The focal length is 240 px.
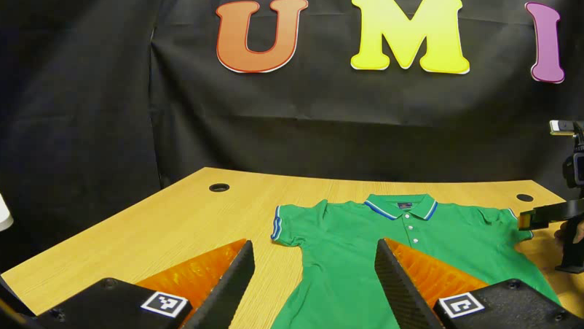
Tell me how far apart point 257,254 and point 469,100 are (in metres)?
0.610

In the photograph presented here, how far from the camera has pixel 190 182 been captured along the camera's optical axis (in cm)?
56.2

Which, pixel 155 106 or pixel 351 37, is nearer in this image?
pixel 351 37

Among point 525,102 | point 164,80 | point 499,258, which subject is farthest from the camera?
point 164,80

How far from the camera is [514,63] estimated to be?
35.2 centimetres

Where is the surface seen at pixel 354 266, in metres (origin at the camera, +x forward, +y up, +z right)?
(0.281, -0.159, 0.077)

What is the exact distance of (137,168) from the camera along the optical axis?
68.1cm

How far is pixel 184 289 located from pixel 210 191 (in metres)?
0.454

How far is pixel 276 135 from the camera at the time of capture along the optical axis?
627 millimetres

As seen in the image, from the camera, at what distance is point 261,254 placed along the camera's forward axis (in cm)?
32.4

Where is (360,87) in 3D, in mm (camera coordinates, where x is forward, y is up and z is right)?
(528, 216, 167)

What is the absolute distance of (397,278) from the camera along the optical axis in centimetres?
9.9

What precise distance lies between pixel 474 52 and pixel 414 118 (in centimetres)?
27.7

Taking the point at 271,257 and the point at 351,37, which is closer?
the point at 271,257

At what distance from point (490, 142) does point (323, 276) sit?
22.85 inches

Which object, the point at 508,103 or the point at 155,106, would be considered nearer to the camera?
the point at 508,103

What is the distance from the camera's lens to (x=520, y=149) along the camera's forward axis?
44.3cm

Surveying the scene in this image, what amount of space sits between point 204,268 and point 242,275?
2.3 centimetres

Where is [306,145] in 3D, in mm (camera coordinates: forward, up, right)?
(612, 56, 39)

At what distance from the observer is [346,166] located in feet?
1.960

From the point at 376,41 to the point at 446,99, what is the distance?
248 mm

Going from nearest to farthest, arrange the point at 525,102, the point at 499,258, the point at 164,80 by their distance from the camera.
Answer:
the point at 499,258 → the point at 525,102 → the point at 164,80

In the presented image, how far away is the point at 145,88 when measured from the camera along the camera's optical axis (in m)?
0.655
